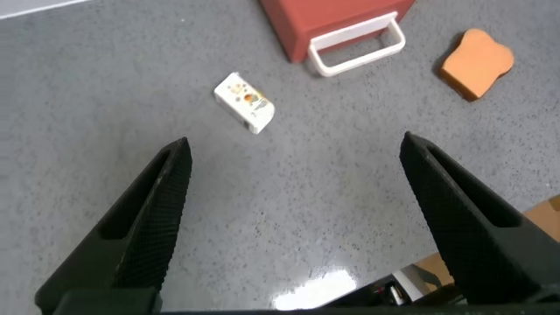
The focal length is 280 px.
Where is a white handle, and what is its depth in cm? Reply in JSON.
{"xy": [341, 35], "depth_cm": 42.0}
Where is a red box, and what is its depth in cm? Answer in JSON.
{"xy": [304, 18], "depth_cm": 38.7}
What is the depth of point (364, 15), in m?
0.403
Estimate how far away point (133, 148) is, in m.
0.398
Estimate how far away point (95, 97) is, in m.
0.414
